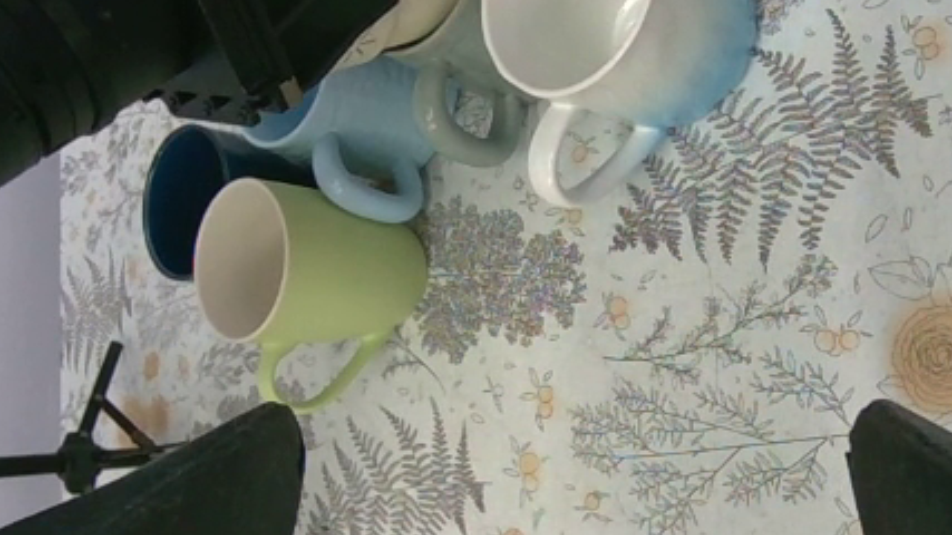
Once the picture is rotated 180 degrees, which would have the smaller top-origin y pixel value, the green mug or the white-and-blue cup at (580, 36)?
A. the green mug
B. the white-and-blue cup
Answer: A
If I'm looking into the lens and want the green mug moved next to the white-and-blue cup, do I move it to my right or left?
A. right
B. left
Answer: B
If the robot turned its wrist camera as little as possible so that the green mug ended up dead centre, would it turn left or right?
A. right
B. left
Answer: B
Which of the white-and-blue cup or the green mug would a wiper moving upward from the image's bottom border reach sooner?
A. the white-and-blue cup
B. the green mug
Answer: B
